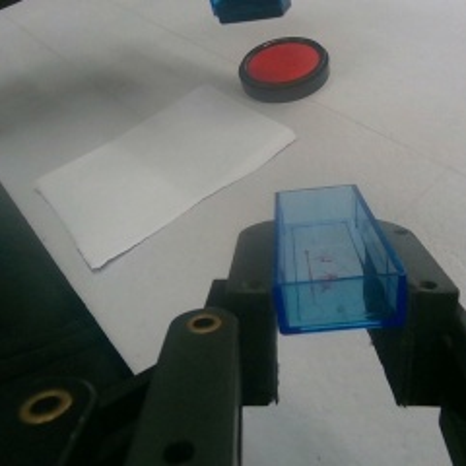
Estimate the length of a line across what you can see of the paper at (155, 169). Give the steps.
Physical span ≈ 14.6 cm
Edges: (67, 225), (249, 110)
Apparent span = √((249 − 67)² + (225 − 110)²) = 215 px
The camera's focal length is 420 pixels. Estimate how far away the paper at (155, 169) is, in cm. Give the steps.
Distance = focal length × physical span / apparent span = 420 × 14.6 / 215 = 28.5 cm
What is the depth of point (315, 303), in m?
0.082
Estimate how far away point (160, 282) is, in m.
0.229
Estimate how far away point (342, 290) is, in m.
0.082
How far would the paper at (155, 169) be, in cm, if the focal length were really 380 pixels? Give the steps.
Distance = focal length × physical span / apparent span = 380 × 14.6 / 215 = 25.8 cm
